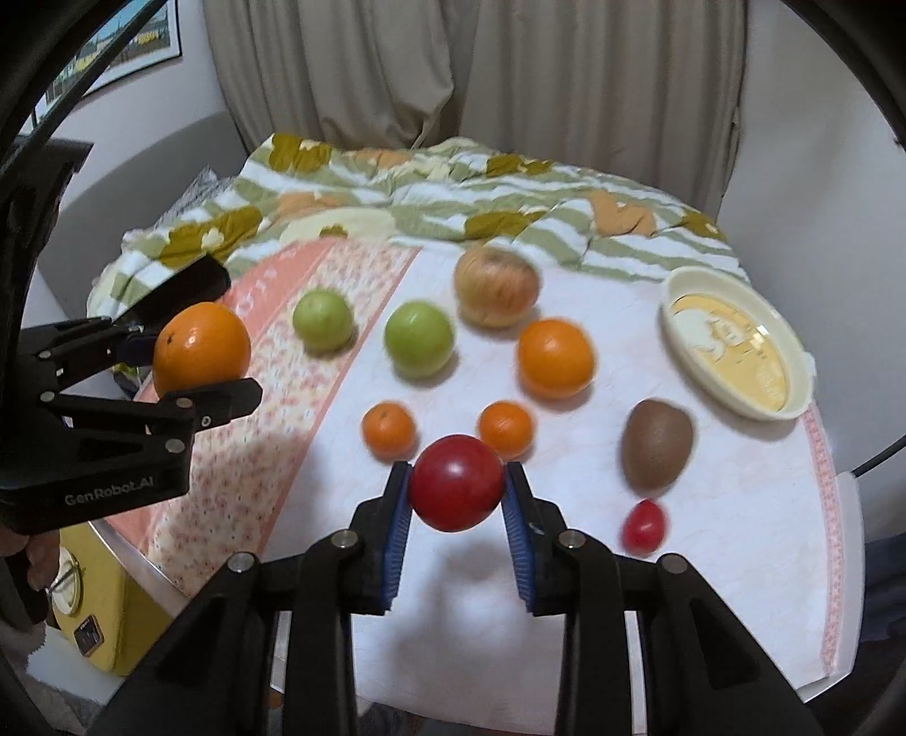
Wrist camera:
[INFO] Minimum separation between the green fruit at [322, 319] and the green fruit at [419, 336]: 5 cm
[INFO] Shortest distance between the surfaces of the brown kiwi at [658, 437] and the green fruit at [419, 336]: 13 cm
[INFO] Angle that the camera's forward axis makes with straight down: 39 degrees
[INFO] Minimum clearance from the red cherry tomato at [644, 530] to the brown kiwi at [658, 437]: 1 cm
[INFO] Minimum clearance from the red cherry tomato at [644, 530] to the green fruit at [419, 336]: 16 cm
